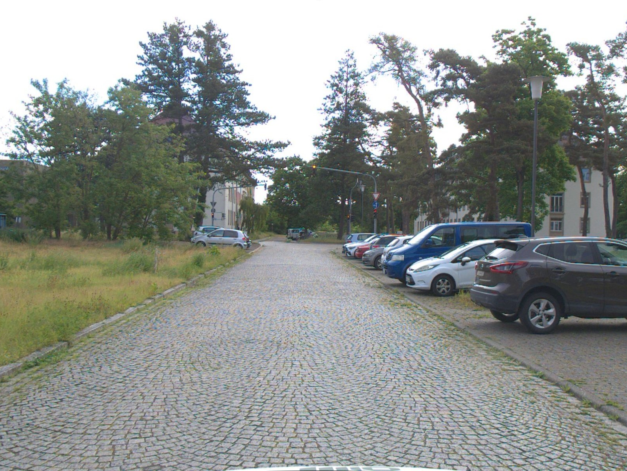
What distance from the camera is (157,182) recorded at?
4197 centimetres

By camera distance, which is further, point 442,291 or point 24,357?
point 442,291

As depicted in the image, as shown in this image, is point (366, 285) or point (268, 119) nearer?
point (366, 285)

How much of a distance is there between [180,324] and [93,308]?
1805 millimetres

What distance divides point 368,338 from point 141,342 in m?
3.24

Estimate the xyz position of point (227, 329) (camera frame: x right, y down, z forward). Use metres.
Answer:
(-1.35, 1.40, 9.91)

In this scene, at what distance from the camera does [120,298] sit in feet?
42.6

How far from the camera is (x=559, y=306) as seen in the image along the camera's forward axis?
421 inches

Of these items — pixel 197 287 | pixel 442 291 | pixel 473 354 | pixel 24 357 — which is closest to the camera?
pixel 24 357

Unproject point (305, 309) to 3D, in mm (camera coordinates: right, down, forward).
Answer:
(-158, 1388, 12495)

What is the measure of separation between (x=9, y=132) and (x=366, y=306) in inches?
1349

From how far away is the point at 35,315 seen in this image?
910 centimetres

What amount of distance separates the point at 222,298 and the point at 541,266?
7188mm

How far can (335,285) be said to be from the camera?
18.7m

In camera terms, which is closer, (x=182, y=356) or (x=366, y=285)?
(x=182, y=356)

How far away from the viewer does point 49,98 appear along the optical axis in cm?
4110

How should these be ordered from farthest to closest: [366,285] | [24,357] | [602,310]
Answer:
[366,285] > [602,310] > [24,357]

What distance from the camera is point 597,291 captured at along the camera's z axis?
35.0 feet

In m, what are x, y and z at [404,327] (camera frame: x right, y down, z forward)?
(1.51, 1.47, 10.55)

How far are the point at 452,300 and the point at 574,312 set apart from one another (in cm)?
506

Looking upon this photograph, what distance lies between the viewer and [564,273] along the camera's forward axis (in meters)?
10.7

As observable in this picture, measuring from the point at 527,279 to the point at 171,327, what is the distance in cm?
595

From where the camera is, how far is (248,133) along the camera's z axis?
65.5m
